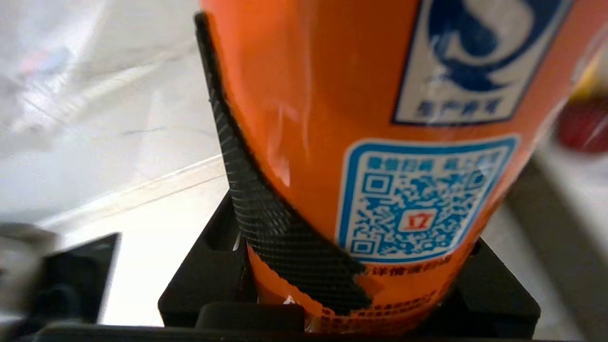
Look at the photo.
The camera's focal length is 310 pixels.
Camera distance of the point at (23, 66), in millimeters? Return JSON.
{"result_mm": 409}

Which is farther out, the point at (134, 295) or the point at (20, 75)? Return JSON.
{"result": "point at (134, 295)"}

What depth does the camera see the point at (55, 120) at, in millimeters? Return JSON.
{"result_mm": 479}

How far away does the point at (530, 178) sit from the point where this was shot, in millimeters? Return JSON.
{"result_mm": 470}

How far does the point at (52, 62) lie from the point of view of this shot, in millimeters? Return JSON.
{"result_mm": 409}

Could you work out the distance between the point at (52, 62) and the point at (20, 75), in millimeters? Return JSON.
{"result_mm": 51}

